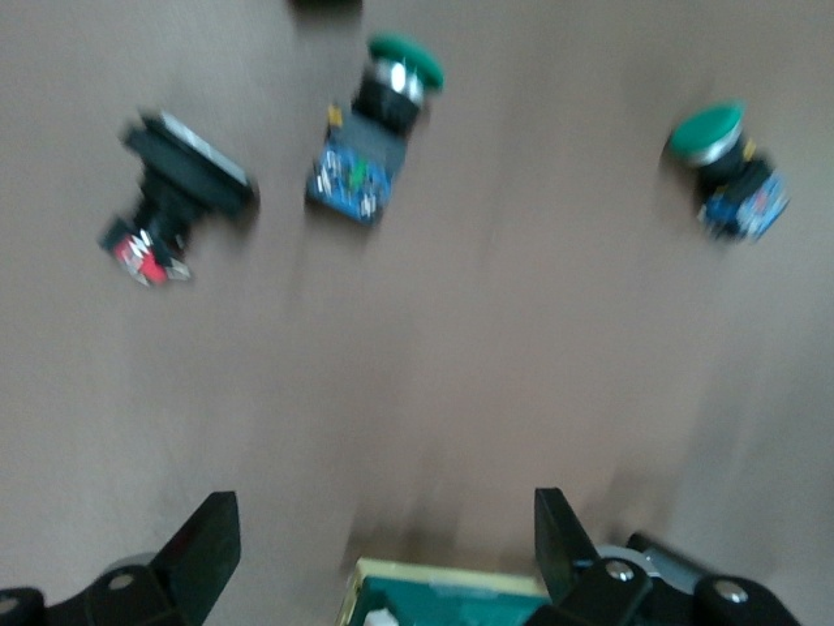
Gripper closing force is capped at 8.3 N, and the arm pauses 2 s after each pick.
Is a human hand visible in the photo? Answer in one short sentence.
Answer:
No, there is no human hand in view.
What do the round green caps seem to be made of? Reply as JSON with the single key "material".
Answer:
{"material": "plastic"}
Q: in the tool frame, how should the end effector translate to align with the spot at column 355, row 172? Use meters. No need to be exact. Positive means right and up.
Answer:
(-0.02, 0.11)
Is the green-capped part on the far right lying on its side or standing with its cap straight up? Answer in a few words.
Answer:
Lying on its side
Along the gripper's axis, how far is the spot at column 355, row 172 ahead of the jaws? Use meters. No need to be exact.
Answer:
0.06
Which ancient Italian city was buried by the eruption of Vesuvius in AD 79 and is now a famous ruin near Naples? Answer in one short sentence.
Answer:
The city was Pompeii.
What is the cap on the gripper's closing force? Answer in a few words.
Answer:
8.3 N
